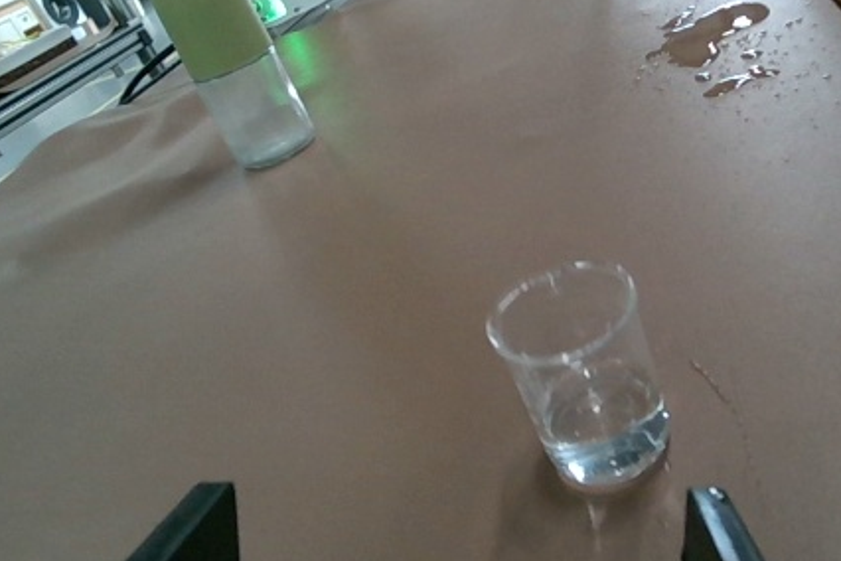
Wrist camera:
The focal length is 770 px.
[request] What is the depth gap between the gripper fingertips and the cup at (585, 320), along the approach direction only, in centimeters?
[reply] about 10.6 centimetres
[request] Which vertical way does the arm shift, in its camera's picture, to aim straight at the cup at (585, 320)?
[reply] up
